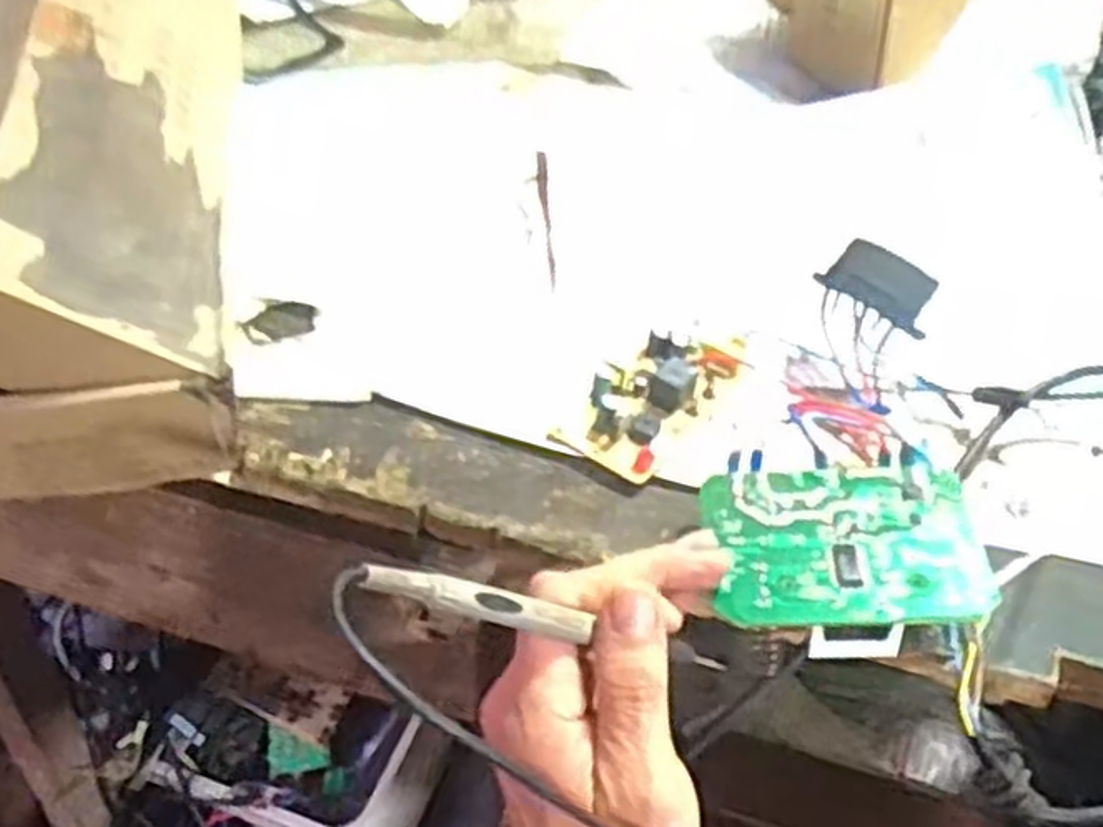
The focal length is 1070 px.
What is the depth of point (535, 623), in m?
0.327
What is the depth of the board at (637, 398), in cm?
47.0
